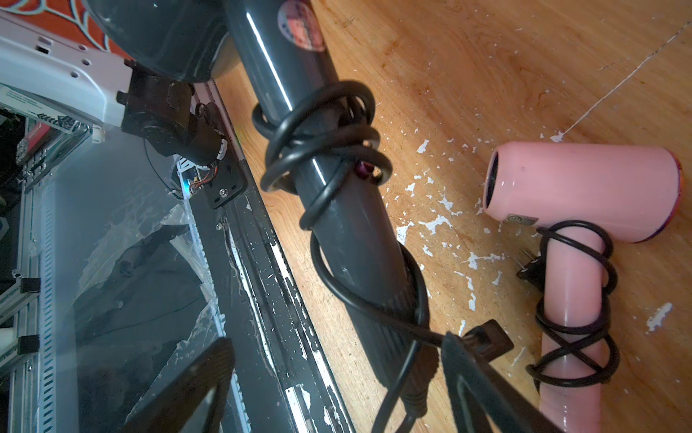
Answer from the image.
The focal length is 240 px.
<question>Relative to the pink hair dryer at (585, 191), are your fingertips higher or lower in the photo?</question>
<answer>The fingertips are lower in the photo.</answer>
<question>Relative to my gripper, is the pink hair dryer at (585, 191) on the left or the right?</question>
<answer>Pretty sure it's right.</answer>
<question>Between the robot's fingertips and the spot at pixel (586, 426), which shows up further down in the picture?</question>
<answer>In the picture, the spot at pixel (586, 426) appears further down.</answer>
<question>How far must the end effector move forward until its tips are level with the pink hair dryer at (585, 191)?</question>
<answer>4.5 in or so.</answer>
